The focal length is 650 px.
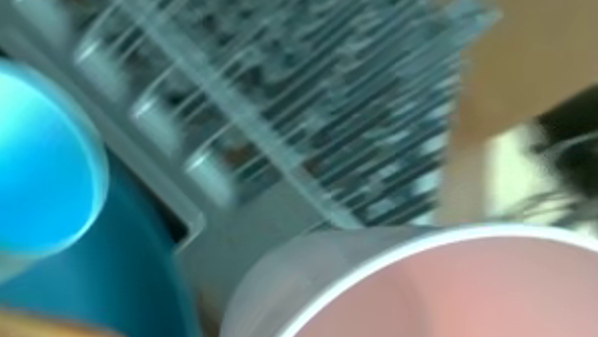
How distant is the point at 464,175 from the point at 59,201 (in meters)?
0.593

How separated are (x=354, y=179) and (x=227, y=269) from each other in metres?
0.152

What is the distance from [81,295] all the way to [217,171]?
3.78 inches

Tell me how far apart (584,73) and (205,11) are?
0.547 meters

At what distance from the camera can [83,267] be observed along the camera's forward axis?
308 millimetres

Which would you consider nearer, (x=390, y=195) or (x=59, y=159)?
(x=59, y=159)

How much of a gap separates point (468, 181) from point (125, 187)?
1.774 ft

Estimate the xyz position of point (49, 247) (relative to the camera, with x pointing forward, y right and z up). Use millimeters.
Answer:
(216, -87, -27)

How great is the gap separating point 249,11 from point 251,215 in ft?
0.842

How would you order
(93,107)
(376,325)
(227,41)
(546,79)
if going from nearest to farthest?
(376,325), (93,107), (227,41), (546,79)

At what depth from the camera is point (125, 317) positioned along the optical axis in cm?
30.5

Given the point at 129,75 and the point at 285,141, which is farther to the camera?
the point at 285,141

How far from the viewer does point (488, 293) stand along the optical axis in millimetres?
130

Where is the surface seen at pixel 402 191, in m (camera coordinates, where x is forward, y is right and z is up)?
(0.468, 0.069, -0.017)

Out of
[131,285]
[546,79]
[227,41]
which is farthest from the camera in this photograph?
[546,79]

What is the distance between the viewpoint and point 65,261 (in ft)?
1.004

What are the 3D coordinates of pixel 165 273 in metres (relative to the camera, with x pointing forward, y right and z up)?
(0.305, -0.064, -0.051)

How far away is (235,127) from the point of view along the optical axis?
0.325 metres

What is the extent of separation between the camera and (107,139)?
33.9cm

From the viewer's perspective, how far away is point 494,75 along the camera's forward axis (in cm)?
88.3

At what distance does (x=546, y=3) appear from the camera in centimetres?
82.8

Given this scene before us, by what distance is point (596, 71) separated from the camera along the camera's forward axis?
2.812ft

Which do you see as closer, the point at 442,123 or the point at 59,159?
the point at 59,159
